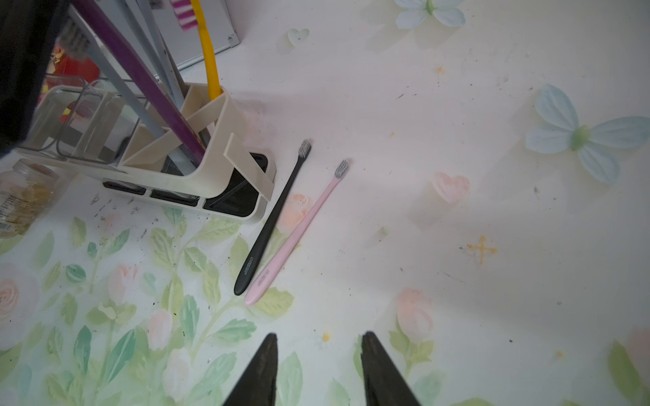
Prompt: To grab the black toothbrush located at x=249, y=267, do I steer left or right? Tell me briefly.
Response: Left, judging by the image.

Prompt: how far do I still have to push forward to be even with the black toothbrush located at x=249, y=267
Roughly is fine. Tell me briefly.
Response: Estimated 14 centimetres.

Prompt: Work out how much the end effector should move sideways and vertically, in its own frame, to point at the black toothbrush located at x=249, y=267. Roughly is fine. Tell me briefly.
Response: Move 8 centimetres left and 7 centimetres down.

